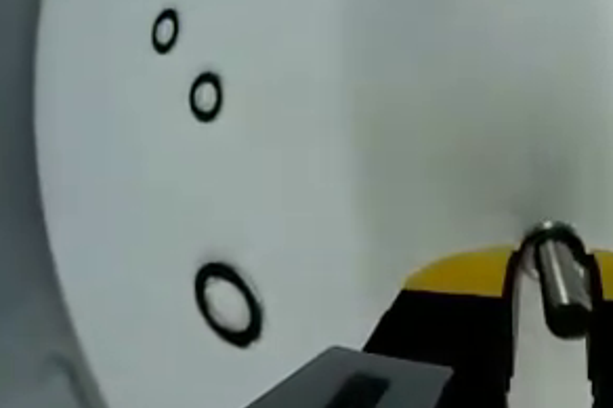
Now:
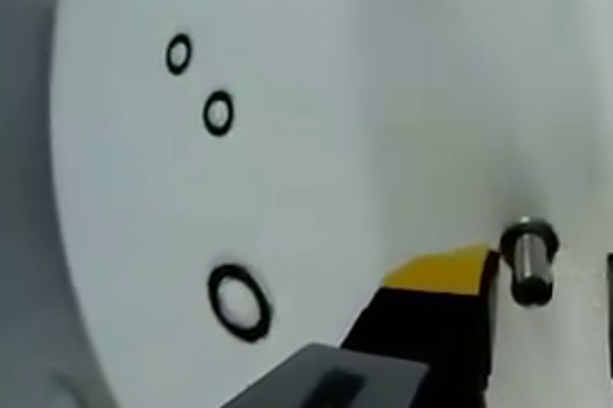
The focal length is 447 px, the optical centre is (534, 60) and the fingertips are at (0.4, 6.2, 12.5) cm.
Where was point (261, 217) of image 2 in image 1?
[247, 211]
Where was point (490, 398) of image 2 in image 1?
[511, 401]
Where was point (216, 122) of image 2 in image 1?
[203, 106]
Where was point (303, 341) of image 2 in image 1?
[322, 345]
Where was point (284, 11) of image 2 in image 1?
out of view
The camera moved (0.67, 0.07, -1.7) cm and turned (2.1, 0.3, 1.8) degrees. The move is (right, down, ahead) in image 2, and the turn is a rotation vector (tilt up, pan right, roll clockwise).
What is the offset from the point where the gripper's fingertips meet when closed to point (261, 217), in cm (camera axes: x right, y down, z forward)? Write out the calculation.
Match in image 1: (247, 211)
Lens distortion: significant, but it mostly cancels in the depth
With the camera's turn undone = (247, 211) rotated by (-2.1, -0.3, -1.8) degrees = (245, 239)
Disparity in y = 239 − 217 = 22 px
Pixels from centre = 239 − 60 = 179 px
Depth = (focal length × move down − pixels from centre × move ahead) / disparity = (447 × 0.07 − 179 × (-1.7)) / 22 = (31.29 − (-304.3)) / 22 = 335.59 / 22 = 15.3 cm
Right of the camera ≈ -11.4 cm
Down from the camera ≈ 6.5 cm
From the fingertips = (right, down, depth) − fingertips = (-11.4, 6.5, 15.3) − (0.4, 6.2, 12.5) = (-11.8, 0.3, 2.8) cm
Would closing now pinch that exact spot? no
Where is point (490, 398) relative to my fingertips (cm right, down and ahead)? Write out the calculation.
Match in image 1: (511, 401)
Lens distortion: too large to triangulate
Depth by eye ≈ 13.2 cm
Right of the camera ≈ -1.7 cm
Down from the camera ≈ 12.6 cm
From the fingertips = (right, down, depth) − fingertips = (-1.7, 12.6, 13.2) − (0.4, 6.2, 12.5) = (-2.1, 6.4, 0.7) cm
Would closing now pinch that exact spot? no
